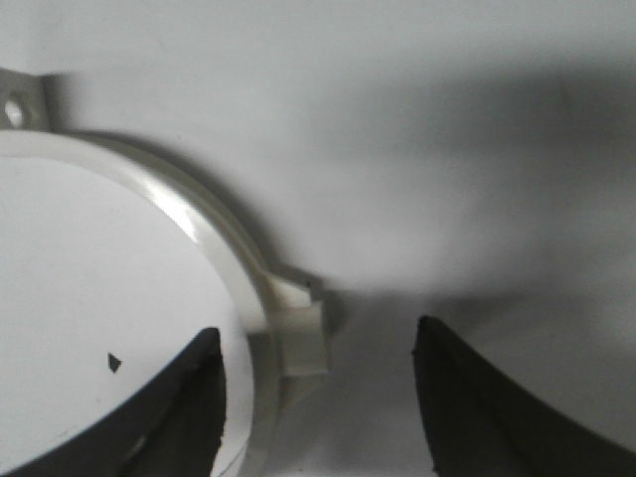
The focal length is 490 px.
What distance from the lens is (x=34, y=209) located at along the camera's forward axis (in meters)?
0.139

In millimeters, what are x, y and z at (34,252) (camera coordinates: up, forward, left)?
(-7, 141, 80)

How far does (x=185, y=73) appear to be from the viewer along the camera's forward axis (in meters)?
0.132

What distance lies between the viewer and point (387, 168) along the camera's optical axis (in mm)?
131

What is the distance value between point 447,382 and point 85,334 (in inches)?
4.09

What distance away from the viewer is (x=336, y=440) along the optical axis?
0.141 m

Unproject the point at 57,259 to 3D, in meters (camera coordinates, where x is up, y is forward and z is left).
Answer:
(-0.009, 0.140, 0.073)

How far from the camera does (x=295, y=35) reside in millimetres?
129

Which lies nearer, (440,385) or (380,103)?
(440,385)

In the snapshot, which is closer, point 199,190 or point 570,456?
point 570,456

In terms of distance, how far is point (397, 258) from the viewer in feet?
0.439

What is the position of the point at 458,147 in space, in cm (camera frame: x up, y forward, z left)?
(2.1, 12.9, -3.8)

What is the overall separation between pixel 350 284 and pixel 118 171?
6.6 cm

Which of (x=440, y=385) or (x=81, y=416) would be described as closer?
(x=440, y=385)

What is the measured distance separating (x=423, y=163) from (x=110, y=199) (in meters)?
0.087

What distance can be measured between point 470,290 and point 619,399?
5.0cm

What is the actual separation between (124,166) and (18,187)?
0.145 ft

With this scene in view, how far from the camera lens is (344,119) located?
0.428 feet

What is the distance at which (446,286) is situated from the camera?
134mm

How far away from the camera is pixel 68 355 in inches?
5.64

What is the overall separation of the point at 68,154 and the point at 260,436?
0.084 metres

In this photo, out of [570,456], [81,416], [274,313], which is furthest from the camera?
[81,416]

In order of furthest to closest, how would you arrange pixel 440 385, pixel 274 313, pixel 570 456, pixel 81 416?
pixel 81 416, pixel 274 313, pixel 440 385, pixel 570 456
